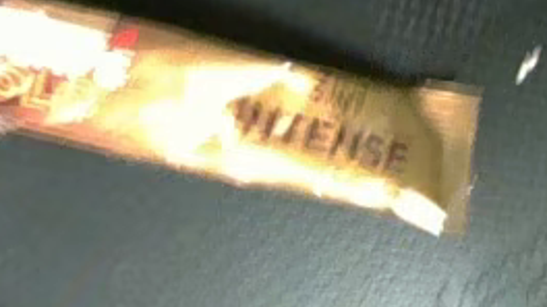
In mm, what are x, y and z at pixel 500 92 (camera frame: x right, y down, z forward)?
(78, -21, 223)

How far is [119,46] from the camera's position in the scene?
0.574 ft

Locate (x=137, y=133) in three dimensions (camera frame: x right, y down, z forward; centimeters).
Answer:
(-3.5, -0.5, 18.5)

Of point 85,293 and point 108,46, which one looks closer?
point 108,46

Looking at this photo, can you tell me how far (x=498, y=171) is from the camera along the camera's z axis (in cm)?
23.0

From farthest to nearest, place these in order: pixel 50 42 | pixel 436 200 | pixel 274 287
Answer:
1. pixel 274 287
2. pixel 436 200
3. pixel 50 42

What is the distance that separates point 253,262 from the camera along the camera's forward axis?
0.717 feet

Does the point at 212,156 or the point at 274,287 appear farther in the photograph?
the point at 274,287

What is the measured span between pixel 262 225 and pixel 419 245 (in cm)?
5.7

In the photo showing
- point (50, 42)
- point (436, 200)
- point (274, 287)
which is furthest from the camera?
point (274, 287)

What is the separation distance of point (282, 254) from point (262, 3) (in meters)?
0.079

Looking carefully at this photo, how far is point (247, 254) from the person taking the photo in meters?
0.218

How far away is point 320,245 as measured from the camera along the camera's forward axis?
22.2 cm

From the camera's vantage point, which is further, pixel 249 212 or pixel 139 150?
pixel 249 212

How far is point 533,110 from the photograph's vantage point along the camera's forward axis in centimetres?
22.7

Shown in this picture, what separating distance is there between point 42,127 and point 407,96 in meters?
0.105

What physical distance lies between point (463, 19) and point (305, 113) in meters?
0.065

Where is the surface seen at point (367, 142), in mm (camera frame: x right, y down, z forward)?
(28, -3, 194)

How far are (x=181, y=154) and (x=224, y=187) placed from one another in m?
0.027

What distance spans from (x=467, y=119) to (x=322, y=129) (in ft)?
0.183

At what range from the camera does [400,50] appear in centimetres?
21.0

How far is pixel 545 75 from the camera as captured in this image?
8.84 inches

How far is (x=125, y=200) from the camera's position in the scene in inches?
8.06
